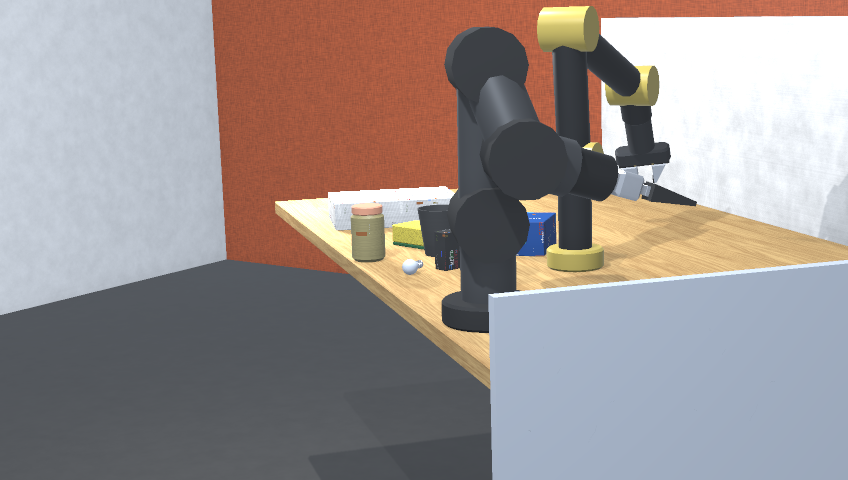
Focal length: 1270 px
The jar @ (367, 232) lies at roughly 2.27 metres from the camera.
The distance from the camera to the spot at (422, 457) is 3.38 metres.
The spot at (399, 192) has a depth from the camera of 2.77 metres.
